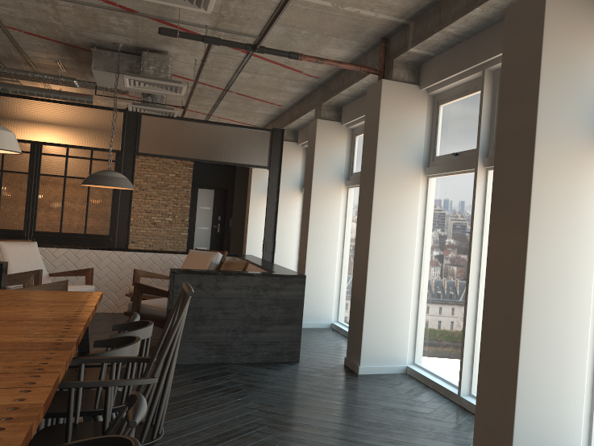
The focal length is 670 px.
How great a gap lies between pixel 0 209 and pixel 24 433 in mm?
10088

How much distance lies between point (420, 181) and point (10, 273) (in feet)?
15.6

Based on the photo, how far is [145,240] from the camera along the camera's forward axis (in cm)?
1517

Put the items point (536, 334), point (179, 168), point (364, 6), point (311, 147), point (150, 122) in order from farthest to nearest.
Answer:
point (179, 168)
point (150, 122)
point (311, 147)
point (364, 6)
point (536, 334)

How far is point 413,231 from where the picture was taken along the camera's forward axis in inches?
244

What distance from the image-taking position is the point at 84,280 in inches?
379

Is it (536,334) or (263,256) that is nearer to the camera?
(536,334)

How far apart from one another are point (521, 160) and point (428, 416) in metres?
2.12

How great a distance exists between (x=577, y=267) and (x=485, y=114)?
6.38ft

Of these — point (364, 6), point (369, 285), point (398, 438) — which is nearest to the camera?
point (398, 438)

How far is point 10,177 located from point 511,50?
906 centimetres

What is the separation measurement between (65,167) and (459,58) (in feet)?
24.5

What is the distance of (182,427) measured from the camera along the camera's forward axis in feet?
14.7

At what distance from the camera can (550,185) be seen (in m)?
3.39

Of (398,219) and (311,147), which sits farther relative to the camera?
(311,147)

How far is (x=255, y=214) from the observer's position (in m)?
14.4

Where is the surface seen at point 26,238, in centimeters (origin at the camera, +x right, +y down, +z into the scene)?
(-372, 23, 1120)

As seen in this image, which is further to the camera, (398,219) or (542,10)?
(398,219)

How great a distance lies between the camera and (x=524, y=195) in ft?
11.3

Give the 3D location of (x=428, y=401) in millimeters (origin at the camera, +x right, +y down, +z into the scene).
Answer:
(999, 1388, 5141)

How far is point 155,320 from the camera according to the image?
278 inches

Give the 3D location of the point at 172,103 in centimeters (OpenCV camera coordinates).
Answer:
(-188, -191, 1180)

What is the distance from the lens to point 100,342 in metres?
3.46
